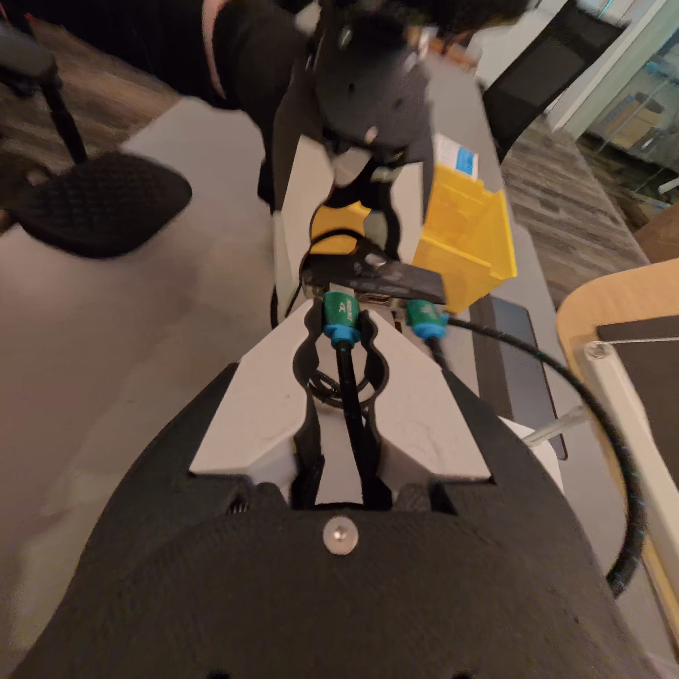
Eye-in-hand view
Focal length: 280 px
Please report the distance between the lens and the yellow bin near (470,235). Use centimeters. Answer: ~50.0 cm.
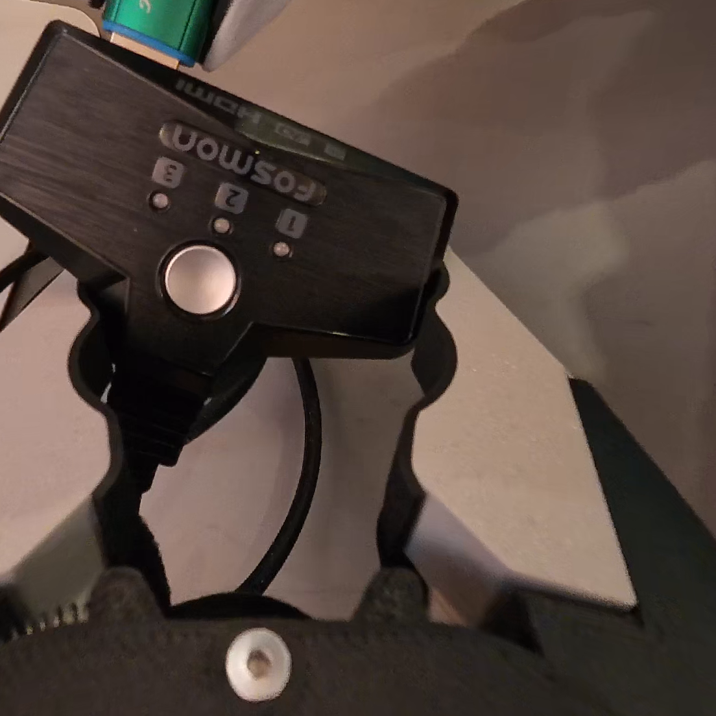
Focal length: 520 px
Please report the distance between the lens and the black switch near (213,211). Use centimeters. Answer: ~9.8 cm.
